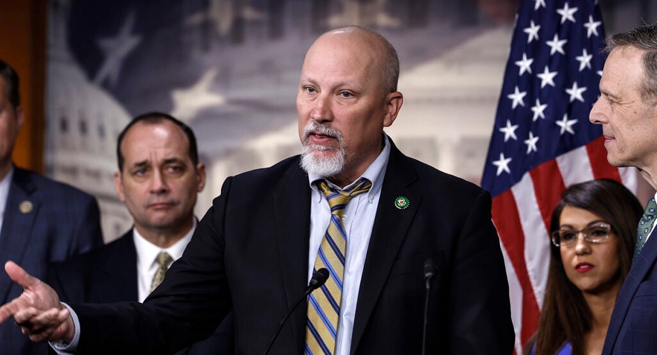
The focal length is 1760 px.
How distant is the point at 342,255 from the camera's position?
472 centimetres

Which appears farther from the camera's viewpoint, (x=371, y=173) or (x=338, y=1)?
(x=338, y=1)

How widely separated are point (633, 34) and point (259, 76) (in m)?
5.52

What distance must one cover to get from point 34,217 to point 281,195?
2743 mm

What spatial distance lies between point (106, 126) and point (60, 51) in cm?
56

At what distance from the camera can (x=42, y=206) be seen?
7.59m

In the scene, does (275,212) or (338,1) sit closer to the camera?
(275,212)

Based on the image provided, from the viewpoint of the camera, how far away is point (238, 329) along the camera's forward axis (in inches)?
186

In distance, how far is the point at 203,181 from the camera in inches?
309

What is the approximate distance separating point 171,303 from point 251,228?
12.2 inches

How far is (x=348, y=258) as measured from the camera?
4.77 metres

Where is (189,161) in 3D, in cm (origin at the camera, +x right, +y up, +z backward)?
(-60, 7, -757)

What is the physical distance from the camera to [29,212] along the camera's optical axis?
753 centimetres

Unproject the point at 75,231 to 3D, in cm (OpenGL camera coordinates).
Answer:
(-110, -23, -761)

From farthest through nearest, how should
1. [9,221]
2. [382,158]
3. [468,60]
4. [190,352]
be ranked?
[468,60] > [9,221] > [190,352] > [382,158]

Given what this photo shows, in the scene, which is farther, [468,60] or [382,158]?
[468,60]

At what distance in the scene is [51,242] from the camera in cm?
751

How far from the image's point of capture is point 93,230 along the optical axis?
7.78 metres

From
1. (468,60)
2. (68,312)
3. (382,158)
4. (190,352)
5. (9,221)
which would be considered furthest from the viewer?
(468,60)

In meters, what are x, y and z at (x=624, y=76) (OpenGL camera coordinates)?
(0.80, 0.27, -4.77)

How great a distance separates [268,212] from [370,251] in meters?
0.42

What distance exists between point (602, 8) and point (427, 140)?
122 centimetres

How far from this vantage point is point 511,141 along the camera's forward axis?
7.96 metres
